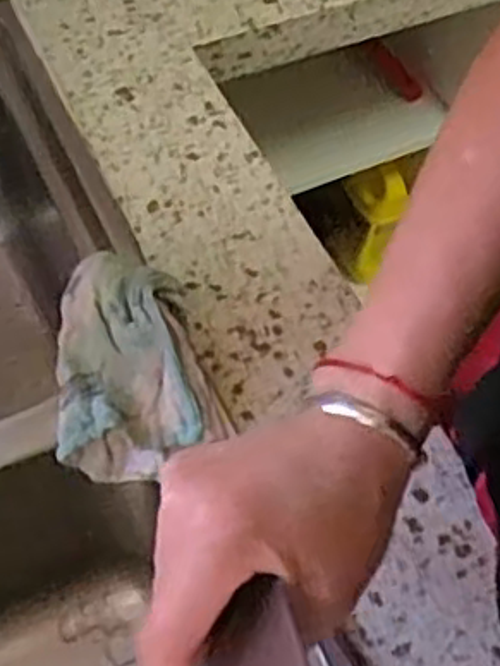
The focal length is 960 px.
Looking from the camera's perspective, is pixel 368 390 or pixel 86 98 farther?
pixel 86 98

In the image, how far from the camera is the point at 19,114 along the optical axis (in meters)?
0.657

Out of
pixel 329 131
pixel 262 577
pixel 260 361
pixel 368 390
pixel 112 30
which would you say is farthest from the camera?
pixel 329 131

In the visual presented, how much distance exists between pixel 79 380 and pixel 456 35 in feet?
2.245

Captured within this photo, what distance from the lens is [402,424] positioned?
366 millimetres

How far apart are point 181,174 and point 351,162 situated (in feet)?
1.517

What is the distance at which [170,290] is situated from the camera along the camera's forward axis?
0.566 meters

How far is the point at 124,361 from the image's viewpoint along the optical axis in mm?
561

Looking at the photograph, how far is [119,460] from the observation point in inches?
21.72

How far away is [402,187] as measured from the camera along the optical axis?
1.248 metres

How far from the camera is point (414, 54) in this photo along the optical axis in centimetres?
102.2

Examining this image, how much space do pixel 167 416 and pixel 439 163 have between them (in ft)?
0.744

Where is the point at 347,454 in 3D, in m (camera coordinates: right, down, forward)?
(0.036, 0.043, 0.355)

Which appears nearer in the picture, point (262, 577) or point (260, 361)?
point (262, 577)

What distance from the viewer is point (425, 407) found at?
0.367m

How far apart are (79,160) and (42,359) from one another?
23.2 centimetres

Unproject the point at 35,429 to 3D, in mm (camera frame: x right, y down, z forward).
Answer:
(-121, 53, 560)

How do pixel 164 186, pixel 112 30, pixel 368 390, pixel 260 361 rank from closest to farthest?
1. pixel 368 390
2. pixel 260 361
3. pixel 164 186
4. pixel 112 30

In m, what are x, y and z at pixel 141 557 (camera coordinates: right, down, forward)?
(-0.074, 0.152, 0.692)

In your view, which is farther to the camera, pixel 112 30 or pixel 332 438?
pixel 112 30

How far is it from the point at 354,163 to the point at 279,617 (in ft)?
2.633

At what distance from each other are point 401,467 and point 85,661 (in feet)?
1.317

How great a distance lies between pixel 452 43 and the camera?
104.8cm
